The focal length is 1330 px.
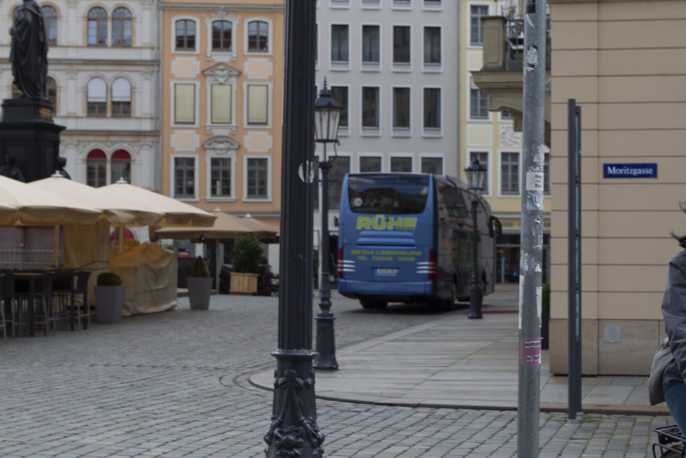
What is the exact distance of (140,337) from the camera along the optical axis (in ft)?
72.0

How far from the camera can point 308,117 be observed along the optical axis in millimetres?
4082

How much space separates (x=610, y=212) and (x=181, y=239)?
37.5 meters

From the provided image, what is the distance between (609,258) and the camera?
1398cm

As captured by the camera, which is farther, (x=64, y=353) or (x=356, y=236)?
(x=356, y=236)

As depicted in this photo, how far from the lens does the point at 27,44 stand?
2818 cm

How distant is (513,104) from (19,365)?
8.01 m

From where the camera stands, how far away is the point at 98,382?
14.5 m

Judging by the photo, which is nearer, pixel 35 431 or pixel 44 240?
pixel 35 431

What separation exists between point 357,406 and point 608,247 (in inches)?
134

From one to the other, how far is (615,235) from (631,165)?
0.75 meters

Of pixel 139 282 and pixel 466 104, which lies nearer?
pixel 139 282

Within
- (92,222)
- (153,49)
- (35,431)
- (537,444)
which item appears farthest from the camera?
(153,49)

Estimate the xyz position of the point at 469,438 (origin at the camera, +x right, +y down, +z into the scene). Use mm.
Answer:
(972, 1603, 10120)

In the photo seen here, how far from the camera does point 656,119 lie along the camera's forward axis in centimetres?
1404

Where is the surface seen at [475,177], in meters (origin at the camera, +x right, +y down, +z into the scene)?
(3.34, -1.31, 33.32)

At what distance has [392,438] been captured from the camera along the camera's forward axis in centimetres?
1011

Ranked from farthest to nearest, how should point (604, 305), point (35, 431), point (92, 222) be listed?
point (92, 222)
point (604, 305)
point (35, 431)

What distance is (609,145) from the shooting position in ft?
46.3

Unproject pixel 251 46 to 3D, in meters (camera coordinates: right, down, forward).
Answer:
(-4.20, -8.37, 61.41)

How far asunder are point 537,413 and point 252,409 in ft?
28.3

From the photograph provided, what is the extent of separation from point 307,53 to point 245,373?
11.8m

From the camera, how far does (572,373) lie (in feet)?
37.2
